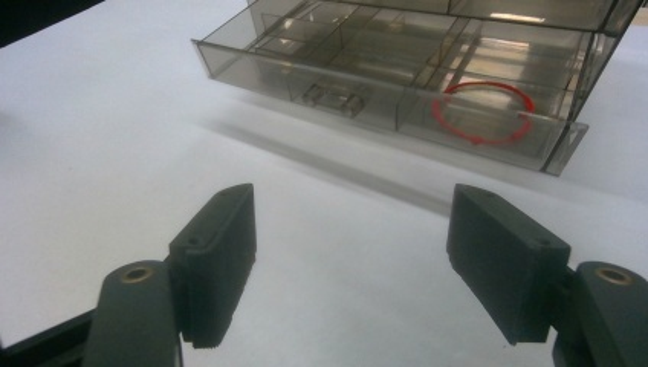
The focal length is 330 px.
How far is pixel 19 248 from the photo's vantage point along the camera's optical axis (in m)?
0.207

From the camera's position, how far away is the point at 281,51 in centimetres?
26.3

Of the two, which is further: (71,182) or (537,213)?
(71,182)

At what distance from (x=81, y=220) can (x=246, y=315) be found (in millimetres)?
138

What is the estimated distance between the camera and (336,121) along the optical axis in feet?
0.827

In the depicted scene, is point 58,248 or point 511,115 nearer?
point 511,115

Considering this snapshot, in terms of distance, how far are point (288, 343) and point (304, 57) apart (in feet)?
0.651

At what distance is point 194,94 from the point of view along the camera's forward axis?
0.988 feet

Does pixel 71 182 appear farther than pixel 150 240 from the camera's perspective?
Yes

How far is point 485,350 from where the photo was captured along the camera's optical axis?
0.141 m

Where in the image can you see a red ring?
[480,115]

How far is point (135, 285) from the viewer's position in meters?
0.060

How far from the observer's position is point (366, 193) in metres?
0.204

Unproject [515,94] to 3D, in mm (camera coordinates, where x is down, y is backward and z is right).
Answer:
(-60, -222, 129)

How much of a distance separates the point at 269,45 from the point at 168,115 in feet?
0.345

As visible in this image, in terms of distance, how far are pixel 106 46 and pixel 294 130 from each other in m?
0.305

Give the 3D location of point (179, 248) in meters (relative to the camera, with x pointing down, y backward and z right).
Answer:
(0.013, -0.066, -0.029)

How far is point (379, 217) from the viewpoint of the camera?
0.191m
